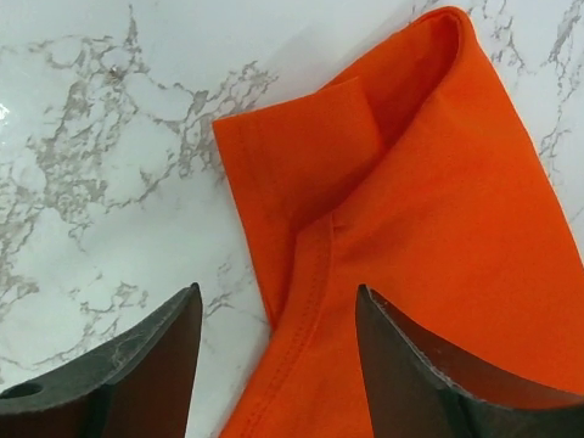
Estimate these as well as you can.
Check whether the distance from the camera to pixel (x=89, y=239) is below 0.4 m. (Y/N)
Y
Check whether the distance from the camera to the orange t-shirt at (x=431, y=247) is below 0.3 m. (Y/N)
Y
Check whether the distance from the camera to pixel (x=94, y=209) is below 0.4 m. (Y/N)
Y
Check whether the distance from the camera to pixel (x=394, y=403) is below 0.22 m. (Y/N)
Y
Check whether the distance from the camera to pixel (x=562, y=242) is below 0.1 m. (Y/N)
N
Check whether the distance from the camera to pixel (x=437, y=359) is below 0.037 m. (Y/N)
N
